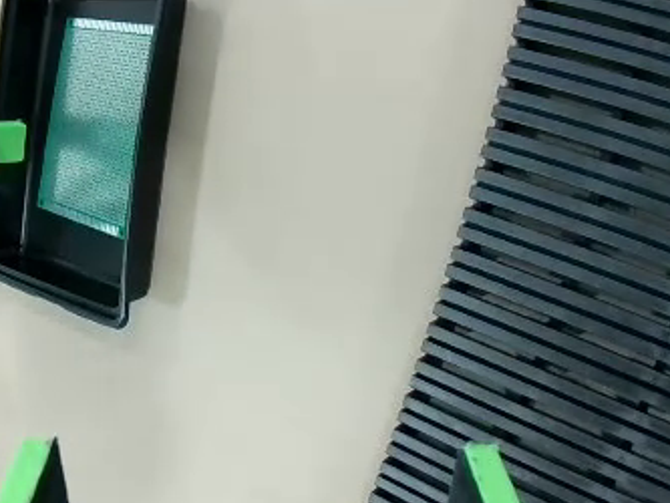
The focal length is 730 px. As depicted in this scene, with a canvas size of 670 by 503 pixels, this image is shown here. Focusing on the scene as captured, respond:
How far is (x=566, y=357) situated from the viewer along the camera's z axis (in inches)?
10.17

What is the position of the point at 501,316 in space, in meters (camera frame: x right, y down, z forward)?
(0.064, 0.024, 0.267)

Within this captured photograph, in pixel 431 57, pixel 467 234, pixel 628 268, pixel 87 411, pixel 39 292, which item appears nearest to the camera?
pixel 628 268

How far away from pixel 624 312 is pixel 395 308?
0.341 feet

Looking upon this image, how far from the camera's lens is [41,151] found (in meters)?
0.42

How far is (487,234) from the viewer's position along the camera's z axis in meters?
0.27

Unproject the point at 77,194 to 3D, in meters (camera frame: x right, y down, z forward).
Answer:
(-0.151, -0.034, 0.403)

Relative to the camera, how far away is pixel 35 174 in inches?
16.58

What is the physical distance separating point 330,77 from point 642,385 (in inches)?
7.44

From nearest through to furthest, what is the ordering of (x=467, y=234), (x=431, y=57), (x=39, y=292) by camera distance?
(x=467, y=234) → (x=431, y=57) → (x=39, y=292)

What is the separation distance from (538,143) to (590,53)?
0.129 ft

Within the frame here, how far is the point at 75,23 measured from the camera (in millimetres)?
398

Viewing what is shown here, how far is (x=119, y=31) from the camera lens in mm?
380

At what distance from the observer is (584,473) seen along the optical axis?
0.25 metres

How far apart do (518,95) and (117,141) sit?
0.23 meters

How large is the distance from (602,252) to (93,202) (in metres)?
0.28

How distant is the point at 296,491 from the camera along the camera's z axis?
34.3 cm

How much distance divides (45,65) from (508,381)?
32.8 cm

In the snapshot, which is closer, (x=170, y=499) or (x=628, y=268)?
(x=628, y=268)

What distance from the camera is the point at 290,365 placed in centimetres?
34.2

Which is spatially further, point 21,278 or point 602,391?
point 21,278

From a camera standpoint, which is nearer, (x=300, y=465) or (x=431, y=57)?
(x=431, y=57)

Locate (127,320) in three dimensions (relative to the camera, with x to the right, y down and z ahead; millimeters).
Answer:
(-105, 35, 353)
